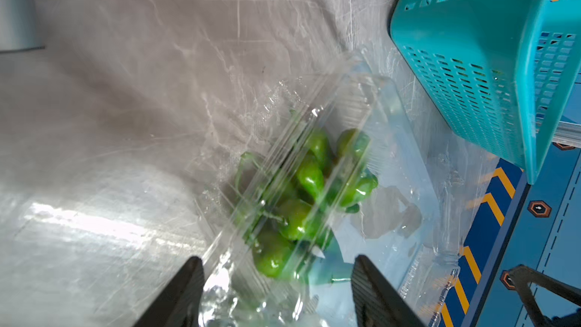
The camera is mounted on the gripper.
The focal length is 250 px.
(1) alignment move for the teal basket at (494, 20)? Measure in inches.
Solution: right by 4.9 in; up by 2.9 in
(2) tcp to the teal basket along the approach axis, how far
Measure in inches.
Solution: around 3.7 in
